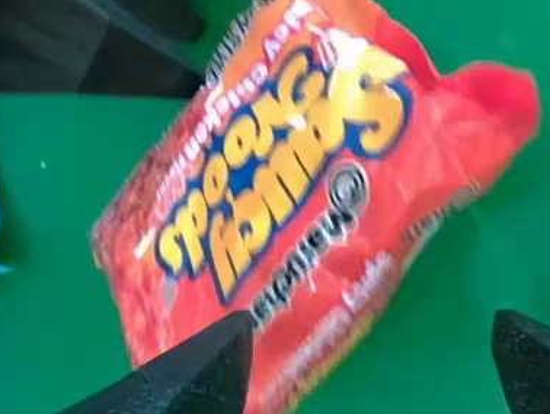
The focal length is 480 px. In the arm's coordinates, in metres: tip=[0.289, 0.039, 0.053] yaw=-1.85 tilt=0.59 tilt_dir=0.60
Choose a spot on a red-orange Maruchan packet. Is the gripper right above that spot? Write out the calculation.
Red-orange Maruchan packet: pixel (315, 163)
Going straight down, the gripper lands at: (447, 314)
Offset right in the image ≈ -0.021 m
Offset up in the image ≈ 0.043 m
Image right, in the arm's axes = (cos(yaw), sin(yaw)) = (cos(-1.85), sin(-1.85)) = (-0.276, -0.961)
Image up, in the arm's axes = (-sin(yaw), cos(yaw)) = (0.961, -0.276)
Move = offset right * image right + offset up * image up = -0.021 * (-0.276, -0.961) + 0.043 * (0.961, -0.276) = (0.047, 0.008) m
Goal = tip + move = (0.289, 0.039) + (0.047, 0.008) = (0.336, 0.047) m
Distance to move = sqrt(0.047^2 + 0.008^2) = 0.048 m
Lined up (within 0.02 m)? 0.048 >= 0.02, so no
